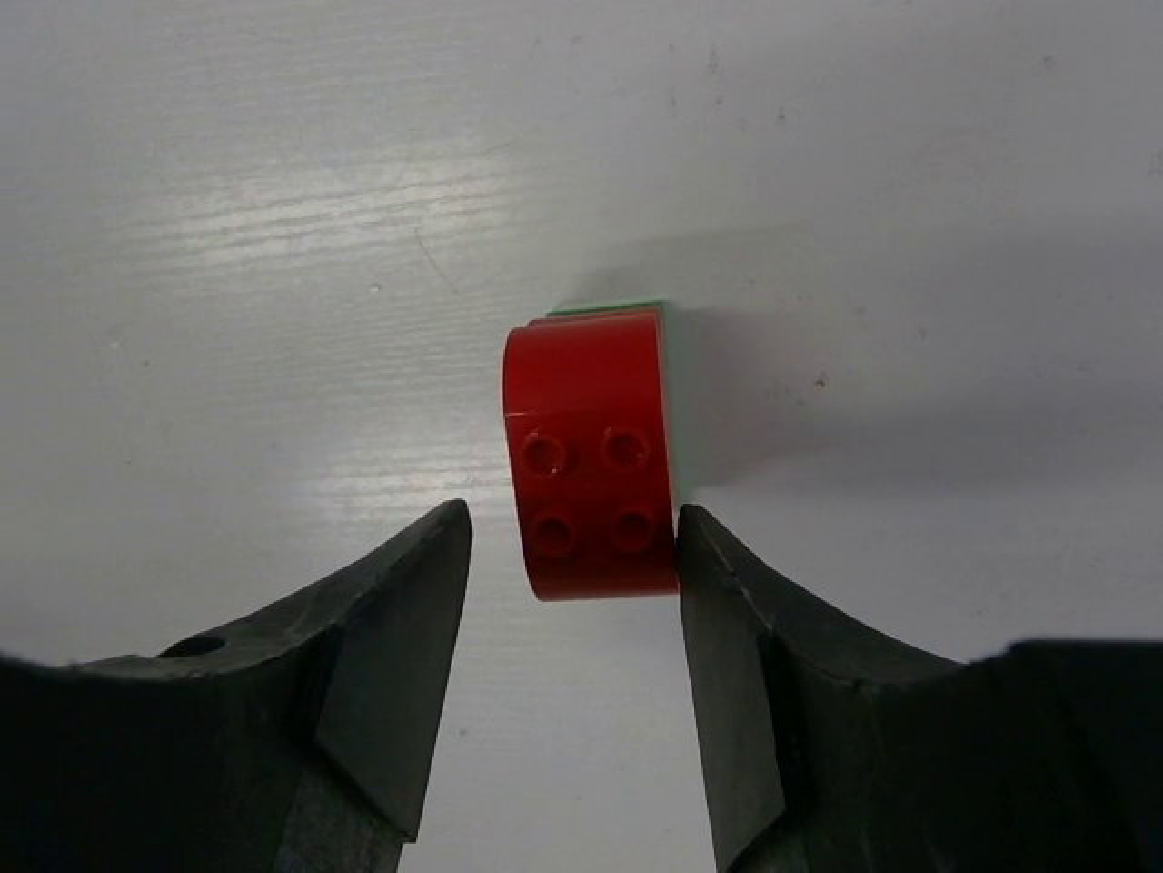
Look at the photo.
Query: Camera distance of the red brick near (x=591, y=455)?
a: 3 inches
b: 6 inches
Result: b
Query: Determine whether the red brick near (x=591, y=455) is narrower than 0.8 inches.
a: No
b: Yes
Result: a
